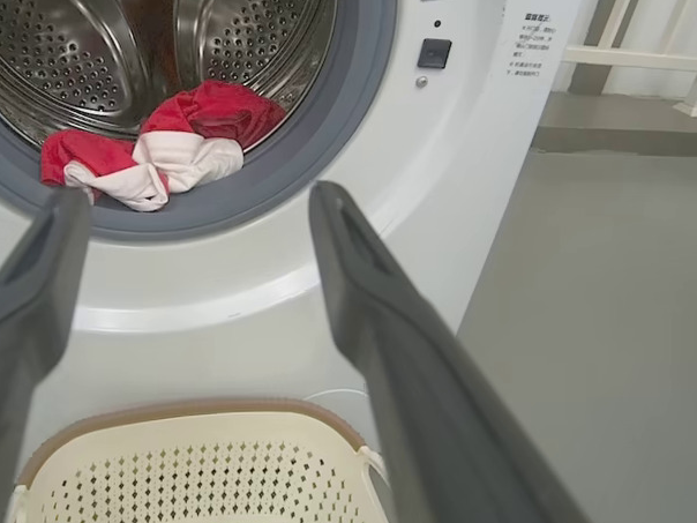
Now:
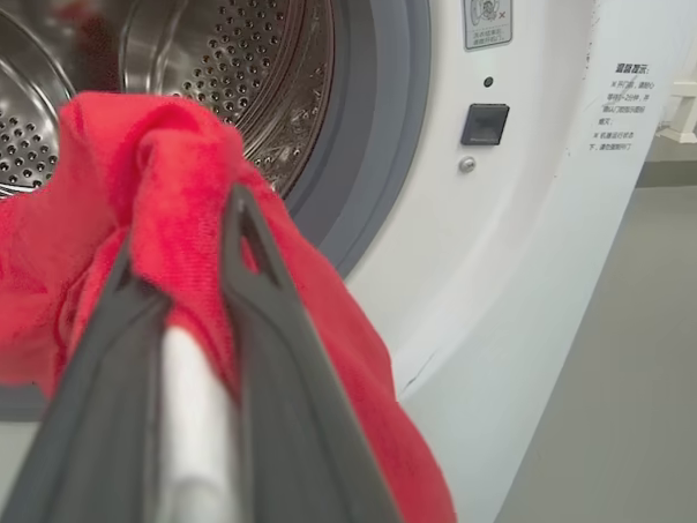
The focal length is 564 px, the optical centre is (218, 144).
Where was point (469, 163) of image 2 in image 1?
[423, 80]
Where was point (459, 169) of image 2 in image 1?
[416, 84]
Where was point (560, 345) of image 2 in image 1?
[491, 222]
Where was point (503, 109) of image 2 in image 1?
[447, 43]
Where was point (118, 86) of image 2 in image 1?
[172, 30]
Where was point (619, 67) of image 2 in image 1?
[527, 16]
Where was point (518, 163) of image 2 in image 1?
[460, 83]
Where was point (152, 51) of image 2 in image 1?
[200, 2]
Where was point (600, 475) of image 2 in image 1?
[555, 373]
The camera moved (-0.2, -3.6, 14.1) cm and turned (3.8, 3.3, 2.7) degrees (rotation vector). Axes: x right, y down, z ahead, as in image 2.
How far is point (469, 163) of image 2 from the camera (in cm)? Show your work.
Match in image 1: (423, 80)
Lens distortion: small
With the camera's turn undone = (423, 80) rotated by (-3.8, -3.3, -2.7) degrees = (384, 110)
Shift in x = 384 - 469 = -85 px
Pixels from centre = 384 - 218 = 166 px
Depth = (focal length × move right - pixels from centre × move ahead) / shift = (564 × (-0.2) - 166 × 14.1) / (-85) = (-112.8 - 2340.6) / (-85) = -2453.4 / (-85) = 28.9 cm
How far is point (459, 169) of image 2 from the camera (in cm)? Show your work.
Match in image 1: (416, 84)
Lens distortion: small
With the camera's turn undone = (416, 84) rotated by (-3.8, -3.3, -2.7) degrees = (377, 114)
Shift in x = 377 - 459 = -82 px
Pixels from centre = 377 - 218 = 159 px
Depth = (focal length × move right - pixels from centre × move ahead) / shift = (564 × (-0.2) - 159 × 14.1) / (-82) = (-112.8 - 2241.9) / (-82) = -2354.7 / (-82) = 28.7 cm
